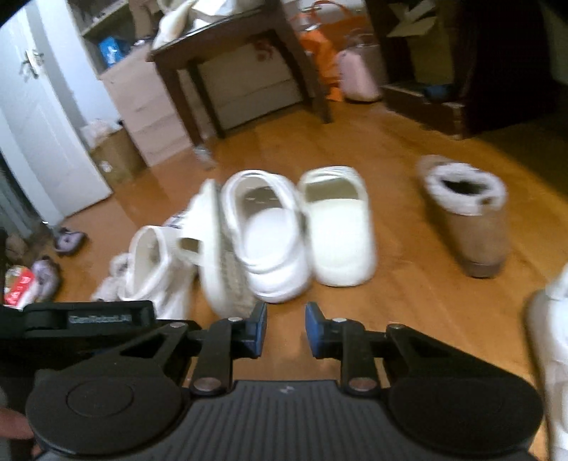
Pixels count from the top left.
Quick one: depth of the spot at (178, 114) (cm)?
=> 66.8 centimetres
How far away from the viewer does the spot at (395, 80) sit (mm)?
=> 651 millimetres
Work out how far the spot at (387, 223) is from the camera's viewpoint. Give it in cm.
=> 36.2 centimetres
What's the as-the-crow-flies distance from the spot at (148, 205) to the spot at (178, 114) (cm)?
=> 30.0 centimetres
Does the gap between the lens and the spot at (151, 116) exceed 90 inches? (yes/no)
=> no
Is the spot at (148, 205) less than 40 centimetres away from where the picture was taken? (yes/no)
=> no
